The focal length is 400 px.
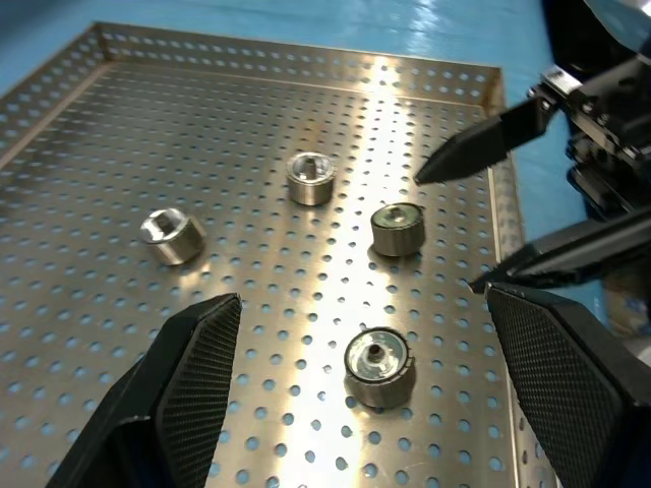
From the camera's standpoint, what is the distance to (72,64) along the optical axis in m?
0.362

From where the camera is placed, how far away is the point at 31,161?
0.313 m

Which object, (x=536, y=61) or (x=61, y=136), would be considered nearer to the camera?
(x=61, y=136)

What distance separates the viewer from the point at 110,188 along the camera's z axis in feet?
0.982

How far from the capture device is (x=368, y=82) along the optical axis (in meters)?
0.377

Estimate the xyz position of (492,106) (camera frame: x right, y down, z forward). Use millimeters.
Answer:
(147, -124, 353)

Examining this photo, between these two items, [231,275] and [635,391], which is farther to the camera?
[231,275]

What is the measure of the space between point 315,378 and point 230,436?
5.2 cm

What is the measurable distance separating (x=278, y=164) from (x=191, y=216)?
7.9cm

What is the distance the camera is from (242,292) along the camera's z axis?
0.248 metres

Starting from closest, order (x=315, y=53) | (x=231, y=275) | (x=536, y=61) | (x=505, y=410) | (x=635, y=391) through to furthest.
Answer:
(x=635, y=391) → (x=505, y=410) → (x=231, y=275) → (x=315, y=53) → (x=536, y=61)

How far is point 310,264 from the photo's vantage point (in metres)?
0.259

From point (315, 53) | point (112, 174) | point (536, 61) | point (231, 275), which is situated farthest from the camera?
point (536, 61)

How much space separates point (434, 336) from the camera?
0.763ft

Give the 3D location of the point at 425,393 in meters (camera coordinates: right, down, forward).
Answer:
(0.053, 0.079, 0.214)

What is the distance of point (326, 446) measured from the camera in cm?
19.9

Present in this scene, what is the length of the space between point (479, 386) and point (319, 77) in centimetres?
29.6

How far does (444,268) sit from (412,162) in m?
0.102

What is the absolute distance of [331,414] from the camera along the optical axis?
208 mm

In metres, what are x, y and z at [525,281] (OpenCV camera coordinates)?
(0.081, 0.014, 0.162)

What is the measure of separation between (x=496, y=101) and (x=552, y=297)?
309 mm

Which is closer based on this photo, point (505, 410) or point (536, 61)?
point (505, 410)

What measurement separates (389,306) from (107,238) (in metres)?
0.194
